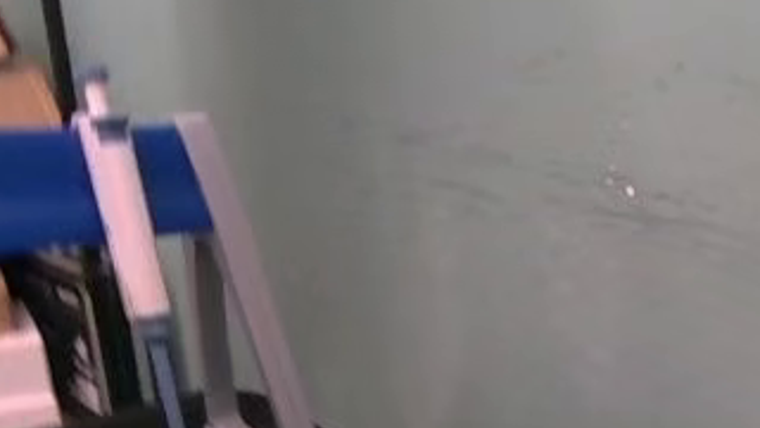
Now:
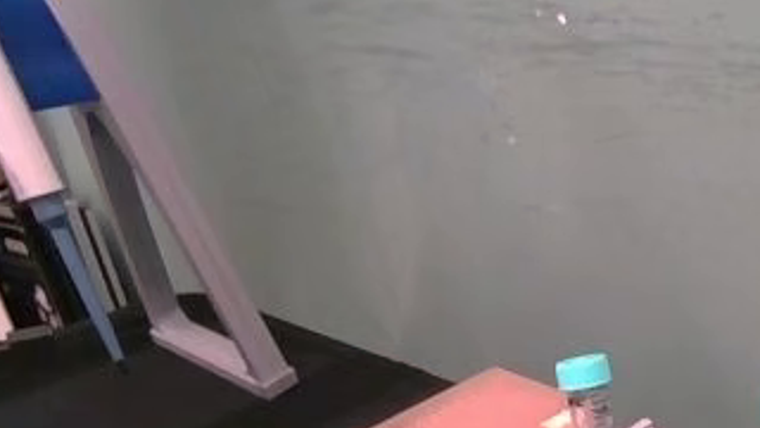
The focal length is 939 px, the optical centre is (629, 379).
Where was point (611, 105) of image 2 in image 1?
[664, 276]
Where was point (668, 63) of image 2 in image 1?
[724, 248]
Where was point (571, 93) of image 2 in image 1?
[628, 258]
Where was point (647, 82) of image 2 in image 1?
[701, 261]
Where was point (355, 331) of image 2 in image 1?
out of view
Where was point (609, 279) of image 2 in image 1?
out of view
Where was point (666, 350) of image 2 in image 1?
out of view
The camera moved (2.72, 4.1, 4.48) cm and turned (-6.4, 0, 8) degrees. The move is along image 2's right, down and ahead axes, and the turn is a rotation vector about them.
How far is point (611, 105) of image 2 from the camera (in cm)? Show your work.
Same point in image 1: (664, 276)
Lens distortion: small
Without the rotation = (664, 276) rotated by (6.4, 0, -8) degrees = (642, 164)
Parallax in y = 164 − 105 = 59 px
Pixels from centre = 164 − 379 = -215 px
Depth = (focal length × move down − pixels from centre × move ahead) / parallax = (939 × 4.1 − (-215) × 4.48) / 59 = (3849.9 − (-963.2)) / 59 = 4813.1 / 59 = 81.6 cm
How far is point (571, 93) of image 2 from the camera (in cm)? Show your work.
Same point in image 1: (628, 258)
Lens distortion: small
Without the rotation = (628, 258) rotated by (6.4, 0, -8) degrees = (603, 151)
Parallax in y = 151 − 93 = 58 px
Pixels from centre = 151 − 379 = -228 px
Depth = (focal length × move down − pixels from centre × move ahead) / parallax = (939 × 4.1 − (-228) × 4.48) / 58 = (3849.9 − (-1021.44)) / 58 = 4871.34 / 58 = 84.0 cm
